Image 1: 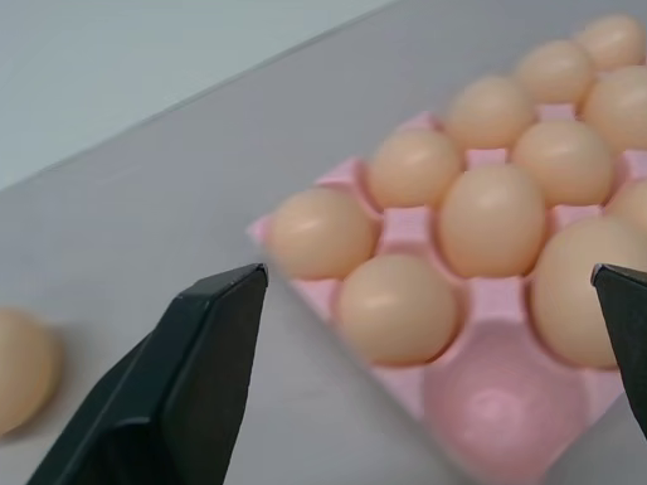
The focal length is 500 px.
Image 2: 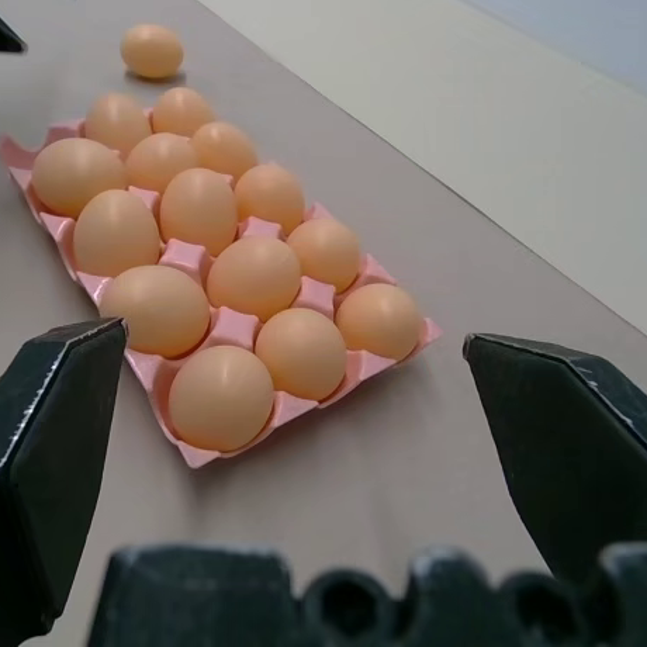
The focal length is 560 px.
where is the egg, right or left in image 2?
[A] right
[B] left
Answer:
[B] left
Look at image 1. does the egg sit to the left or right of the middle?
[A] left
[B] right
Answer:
[B] right
